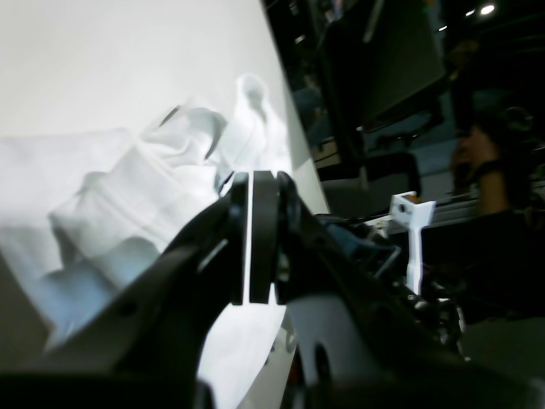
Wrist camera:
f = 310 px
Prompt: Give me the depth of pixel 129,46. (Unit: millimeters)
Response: 278 millimeters

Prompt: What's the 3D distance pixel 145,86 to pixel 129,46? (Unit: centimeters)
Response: 3.7 centimeters

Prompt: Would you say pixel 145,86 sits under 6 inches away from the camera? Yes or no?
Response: no

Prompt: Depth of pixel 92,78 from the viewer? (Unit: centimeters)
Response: 23.6 centimeters

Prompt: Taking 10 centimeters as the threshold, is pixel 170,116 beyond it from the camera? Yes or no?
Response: yes

